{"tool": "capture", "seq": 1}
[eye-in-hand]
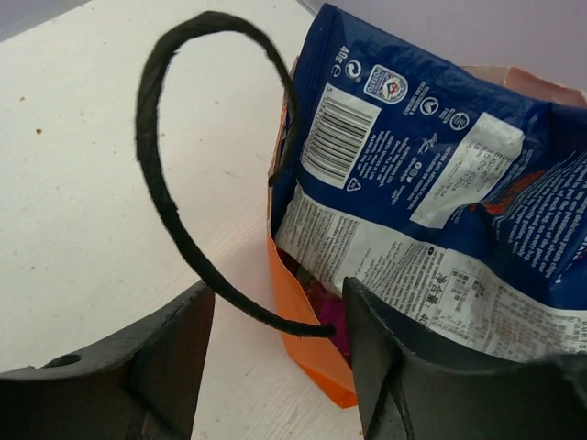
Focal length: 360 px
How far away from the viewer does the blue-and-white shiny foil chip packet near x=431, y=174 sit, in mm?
162
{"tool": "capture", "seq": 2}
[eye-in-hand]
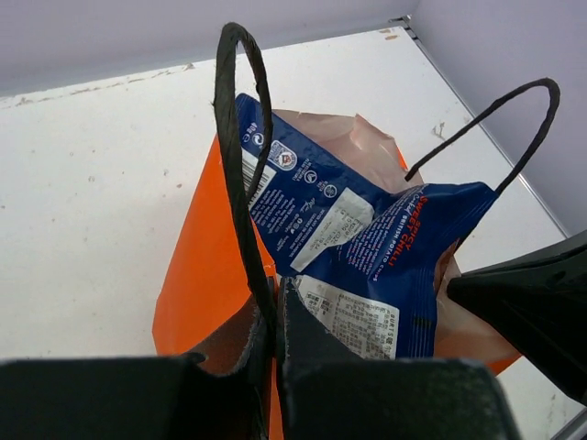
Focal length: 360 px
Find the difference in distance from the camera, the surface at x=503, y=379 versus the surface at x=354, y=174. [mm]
236
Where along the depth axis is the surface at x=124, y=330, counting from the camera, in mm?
390
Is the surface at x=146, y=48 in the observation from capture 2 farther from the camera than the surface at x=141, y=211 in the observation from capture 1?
yes
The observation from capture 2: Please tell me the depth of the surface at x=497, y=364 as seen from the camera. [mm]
186
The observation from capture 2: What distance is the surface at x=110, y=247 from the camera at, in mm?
425
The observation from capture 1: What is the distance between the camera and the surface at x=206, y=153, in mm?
398
